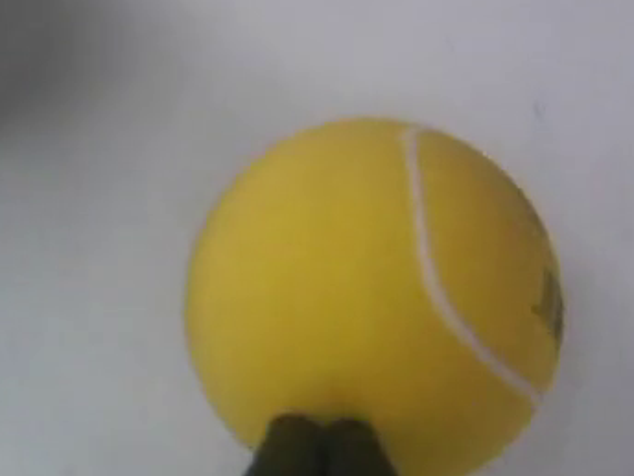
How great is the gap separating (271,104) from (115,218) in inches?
1.41

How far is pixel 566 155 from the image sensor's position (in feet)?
0.58

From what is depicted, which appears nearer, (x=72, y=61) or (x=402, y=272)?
(x=402, y=272)

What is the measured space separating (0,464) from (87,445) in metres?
0.02

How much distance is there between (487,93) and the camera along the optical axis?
6.87 inches

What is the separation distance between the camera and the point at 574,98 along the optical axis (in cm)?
17.7

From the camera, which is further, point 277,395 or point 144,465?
point 144,465

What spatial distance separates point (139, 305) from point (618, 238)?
3.68 inches

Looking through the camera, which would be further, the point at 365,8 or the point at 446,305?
the point at 365,8

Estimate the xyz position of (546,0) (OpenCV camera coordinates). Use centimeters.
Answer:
(4.4, -4.5, 17.5)

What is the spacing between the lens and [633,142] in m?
0.18

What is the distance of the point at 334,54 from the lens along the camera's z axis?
6.72 inches

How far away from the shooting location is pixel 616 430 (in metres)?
0.18

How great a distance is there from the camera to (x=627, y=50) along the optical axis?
6.99 inches

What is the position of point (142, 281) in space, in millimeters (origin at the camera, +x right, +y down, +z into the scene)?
(-32, 8, 168)

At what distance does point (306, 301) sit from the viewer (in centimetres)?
13.0

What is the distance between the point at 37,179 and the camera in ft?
0.54

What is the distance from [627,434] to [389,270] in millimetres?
80

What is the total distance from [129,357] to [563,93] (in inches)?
3.80

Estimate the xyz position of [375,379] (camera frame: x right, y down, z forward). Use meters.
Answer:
(0.008, 0.020, 0.128)
